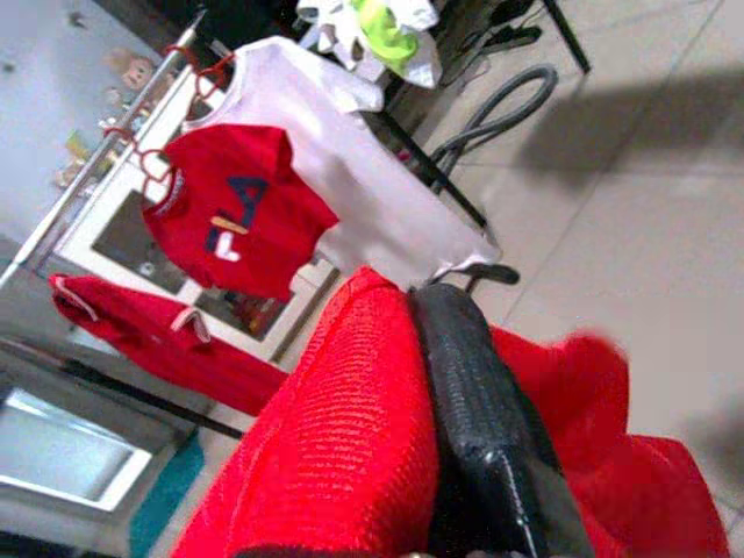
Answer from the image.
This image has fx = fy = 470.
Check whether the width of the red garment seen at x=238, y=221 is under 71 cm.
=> Yes
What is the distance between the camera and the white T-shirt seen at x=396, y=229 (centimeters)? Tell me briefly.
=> Its depth is about 108.4 cm.
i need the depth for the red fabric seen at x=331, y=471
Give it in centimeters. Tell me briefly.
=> It's roughly 5.6 cm from the lens.
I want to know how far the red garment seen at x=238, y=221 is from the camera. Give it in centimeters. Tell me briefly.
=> Maybe 92.6 cm.
